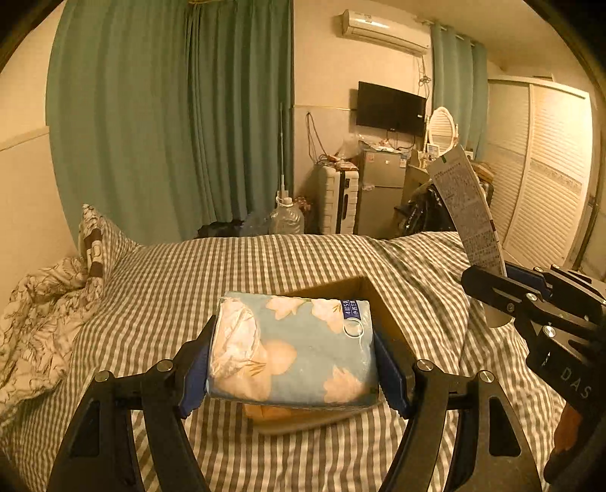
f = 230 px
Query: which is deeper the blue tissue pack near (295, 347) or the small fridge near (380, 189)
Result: the small fridge
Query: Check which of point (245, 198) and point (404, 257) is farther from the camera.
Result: point (245, 198)
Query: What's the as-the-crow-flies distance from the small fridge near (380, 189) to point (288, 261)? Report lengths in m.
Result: about 1.539 metres
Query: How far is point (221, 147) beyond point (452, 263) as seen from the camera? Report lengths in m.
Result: about 1.345 metres
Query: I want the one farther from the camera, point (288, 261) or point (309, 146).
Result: point (309, 146)
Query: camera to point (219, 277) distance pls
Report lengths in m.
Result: about 0.536 metres
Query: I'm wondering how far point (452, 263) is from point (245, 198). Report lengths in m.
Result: about 2.002 metres
